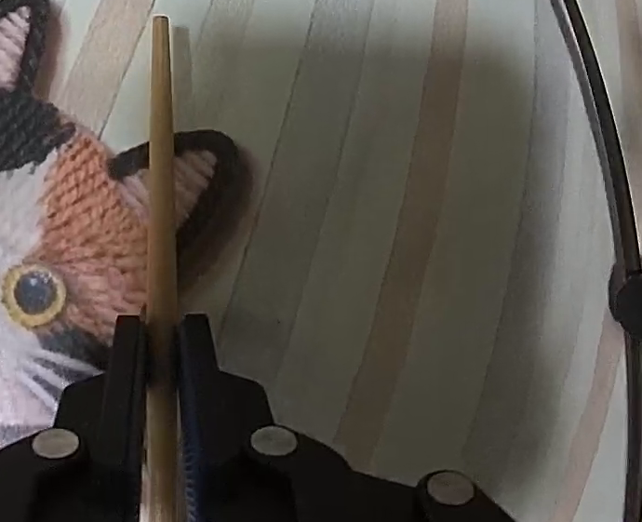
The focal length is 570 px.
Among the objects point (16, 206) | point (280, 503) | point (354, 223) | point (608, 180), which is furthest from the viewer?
point (608, 180)

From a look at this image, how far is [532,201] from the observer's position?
17.2cm

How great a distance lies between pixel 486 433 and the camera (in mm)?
161

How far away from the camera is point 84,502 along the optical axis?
2.68 inches

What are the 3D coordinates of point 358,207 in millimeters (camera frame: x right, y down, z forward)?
(10, -14, 153)

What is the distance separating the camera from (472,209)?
164 mm

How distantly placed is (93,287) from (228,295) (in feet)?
0.110

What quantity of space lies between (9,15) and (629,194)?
20.7 cm

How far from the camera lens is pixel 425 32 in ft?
0.544

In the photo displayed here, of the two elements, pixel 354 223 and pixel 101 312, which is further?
pixel 354 223

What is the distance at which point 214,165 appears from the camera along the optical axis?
0.142 m

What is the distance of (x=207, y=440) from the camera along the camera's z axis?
0.275 feet

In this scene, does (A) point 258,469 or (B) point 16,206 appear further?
(B) point 16,206

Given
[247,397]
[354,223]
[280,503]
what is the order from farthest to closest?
1. [354,223]
2. [247,397]
3. [280,503]

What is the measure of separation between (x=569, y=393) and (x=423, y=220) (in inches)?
3.07

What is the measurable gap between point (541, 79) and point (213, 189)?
0.390 feet

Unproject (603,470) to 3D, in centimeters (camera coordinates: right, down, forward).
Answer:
(10.5, 7.5, 17.5)

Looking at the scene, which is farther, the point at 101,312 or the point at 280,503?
the point at 101,312

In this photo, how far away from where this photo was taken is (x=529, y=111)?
6.89 inches

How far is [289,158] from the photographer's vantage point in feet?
0.488

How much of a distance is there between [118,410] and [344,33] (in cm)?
12.2

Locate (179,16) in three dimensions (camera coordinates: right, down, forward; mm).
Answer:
(-37, -68, 143)
